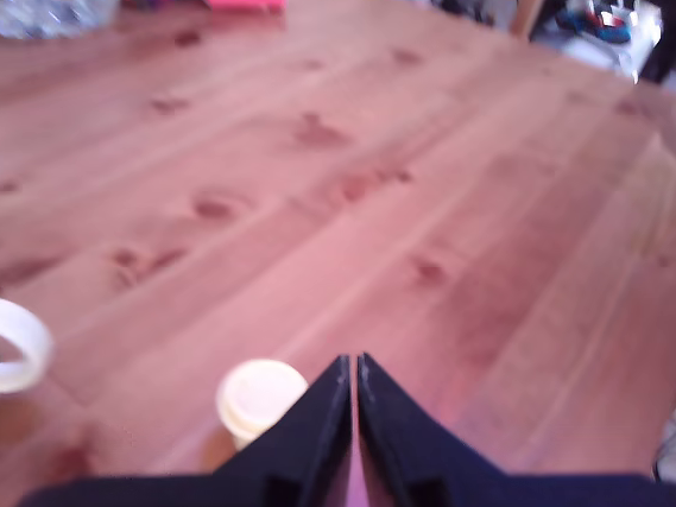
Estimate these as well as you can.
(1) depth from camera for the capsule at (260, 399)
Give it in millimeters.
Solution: 218
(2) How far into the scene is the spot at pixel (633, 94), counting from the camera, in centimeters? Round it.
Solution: 56
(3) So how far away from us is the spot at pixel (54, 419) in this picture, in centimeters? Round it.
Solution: 25
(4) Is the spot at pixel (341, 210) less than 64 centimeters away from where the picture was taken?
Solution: Yes.
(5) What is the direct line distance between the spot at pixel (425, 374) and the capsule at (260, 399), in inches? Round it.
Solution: 4
